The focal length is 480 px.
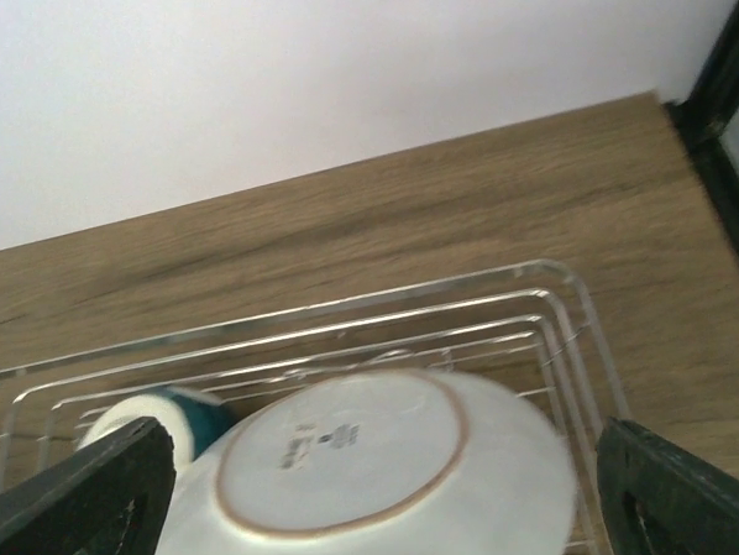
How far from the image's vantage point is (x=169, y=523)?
231 mm

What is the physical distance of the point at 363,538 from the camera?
0.182 m

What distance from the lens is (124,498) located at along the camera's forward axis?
79 mm

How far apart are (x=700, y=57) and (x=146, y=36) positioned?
1.393ft

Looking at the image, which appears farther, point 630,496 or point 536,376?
point 536,376

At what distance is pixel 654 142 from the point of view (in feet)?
1.288

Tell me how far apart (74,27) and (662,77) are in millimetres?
449

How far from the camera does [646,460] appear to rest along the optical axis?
7.6 centimetres

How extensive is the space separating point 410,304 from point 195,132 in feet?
0.756

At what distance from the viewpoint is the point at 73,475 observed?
0.069 metres

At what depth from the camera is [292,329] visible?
1.337ft

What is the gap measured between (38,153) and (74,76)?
0.344ft

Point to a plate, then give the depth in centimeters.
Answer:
(380, 472), 21.6 centimeters

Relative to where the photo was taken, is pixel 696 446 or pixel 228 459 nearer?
pixel 228 459

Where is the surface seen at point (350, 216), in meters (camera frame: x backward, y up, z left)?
(-0.438, 0.055, 0.017)

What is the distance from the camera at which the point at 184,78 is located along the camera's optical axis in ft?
1.161

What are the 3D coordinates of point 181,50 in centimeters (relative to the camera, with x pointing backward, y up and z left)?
(-33.2, 15.7, 13.0)

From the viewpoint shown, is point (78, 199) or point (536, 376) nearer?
point (536, 376)
